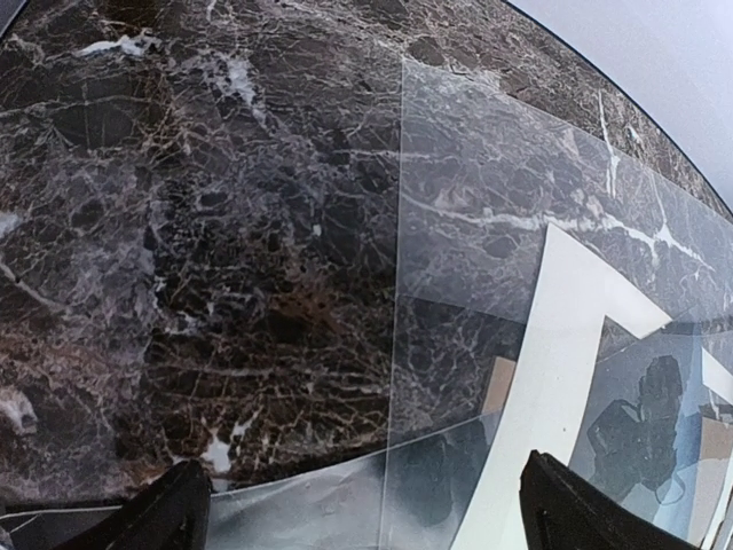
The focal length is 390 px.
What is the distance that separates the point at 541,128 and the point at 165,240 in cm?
16.4

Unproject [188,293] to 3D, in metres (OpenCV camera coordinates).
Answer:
(-0.049, 0.005, 0.107)

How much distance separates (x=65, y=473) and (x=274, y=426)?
0.071 m

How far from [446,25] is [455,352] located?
14.2cm

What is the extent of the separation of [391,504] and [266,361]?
6.7 cm

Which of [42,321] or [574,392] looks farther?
[574,392]

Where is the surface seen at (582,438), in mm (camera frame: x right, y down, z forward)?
(106, 76, 153)

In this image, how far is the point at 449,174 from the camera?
14.1 centimetres

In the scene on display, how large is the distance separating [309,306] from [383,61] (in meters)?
0.097

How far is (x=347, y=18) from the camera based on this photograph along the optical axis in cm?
13.4

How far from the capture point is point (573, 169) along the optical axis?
16.7 cm

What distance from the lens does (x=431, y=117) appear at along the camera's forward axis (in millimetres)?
141

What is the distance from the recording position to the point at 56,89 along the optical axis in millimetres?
96

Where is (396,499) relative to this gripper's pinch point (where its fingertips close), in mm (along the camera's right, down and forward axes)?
(11, 23, 29)

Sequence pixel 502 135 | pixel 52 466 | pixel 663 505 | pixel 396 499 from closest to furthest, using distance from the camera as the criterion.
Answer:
pixel 52 466 < pixel 396 499 < pixel 502 135 < pixel 663 505

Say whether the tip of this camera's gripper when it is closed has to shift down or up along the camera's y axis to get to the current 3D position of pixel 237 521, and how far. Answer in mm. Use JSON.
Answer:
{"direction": "down", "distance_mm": 23}

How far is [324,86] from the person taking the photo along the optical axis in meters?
0.128

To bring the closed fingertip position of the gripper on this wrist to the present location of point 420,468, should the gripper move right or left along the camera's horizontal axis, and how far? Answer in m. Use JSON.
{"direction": "right", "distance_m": 0.020}

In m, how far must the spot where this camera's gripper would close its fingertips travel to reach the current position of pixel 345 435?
0.027

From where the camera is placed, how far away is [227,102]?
0.116m

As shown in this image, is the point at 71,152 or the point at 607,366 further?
the point at 607,366

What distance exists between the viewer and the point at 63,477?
8.7 centimetres

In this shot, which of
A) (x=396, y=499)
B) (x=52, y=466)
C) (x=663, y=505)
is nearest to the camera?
(x=52, y=466)

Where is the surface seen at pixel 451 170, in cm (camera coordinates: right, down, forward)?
(3.6, -4.0, 14.1)

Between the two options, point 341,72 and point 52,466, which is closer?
point 52,466

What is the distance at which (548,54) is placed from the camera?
17.4cm

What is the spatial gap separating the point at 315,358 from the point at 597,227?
5.90 inches
